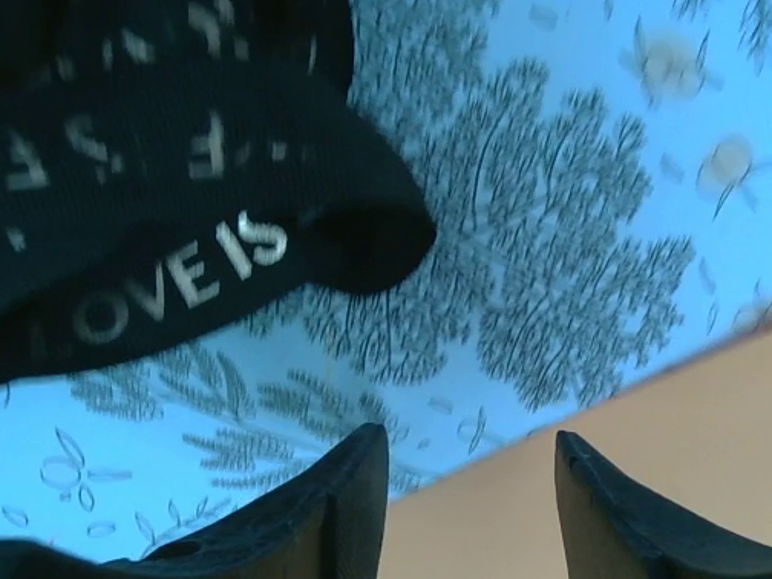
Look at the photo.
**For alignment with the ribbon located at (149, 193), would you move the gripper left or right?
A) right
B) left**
B

